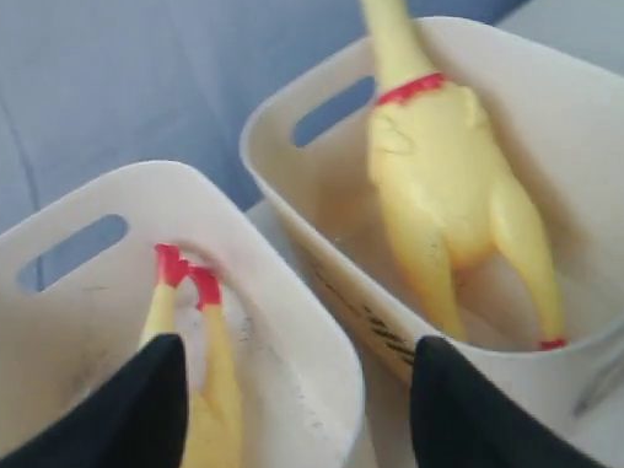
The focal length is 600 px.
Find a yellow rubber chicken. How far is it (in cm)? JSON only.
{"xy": [456, 205], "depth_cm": 35.8}
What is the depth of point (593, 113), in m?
0.333
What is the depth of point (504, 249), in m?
0.360
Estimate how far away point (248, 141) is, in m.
0.374
